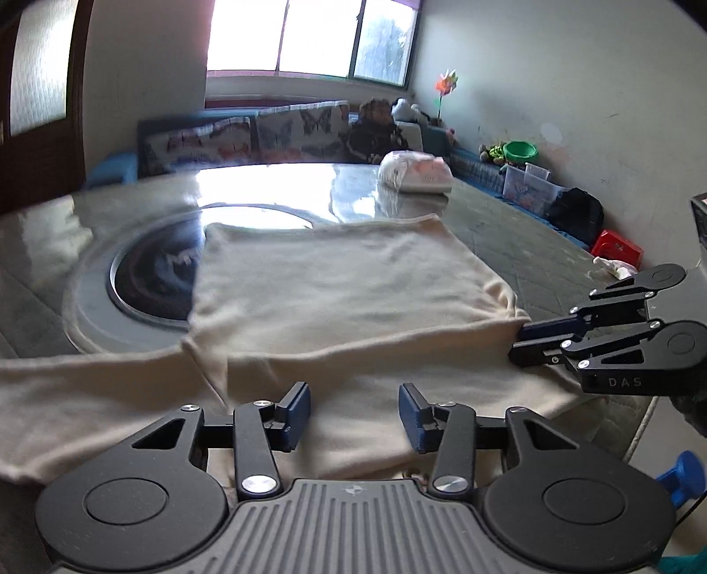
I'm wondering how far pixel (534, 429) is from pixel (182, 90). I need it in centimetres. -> approx. 216.1 centimetres
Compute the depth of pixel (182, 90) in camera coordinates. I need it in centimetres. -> approx. 141.4 centimetres
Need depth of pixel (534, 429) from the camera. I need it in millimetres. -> approx. 82 millimetres
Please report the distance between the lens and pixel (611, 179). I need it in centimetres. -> approx. 153.4 centimetres
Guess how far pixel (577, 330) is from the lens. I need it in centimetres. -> approx. 19.6 centimetres
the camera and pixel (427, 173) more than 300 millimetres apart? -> yes
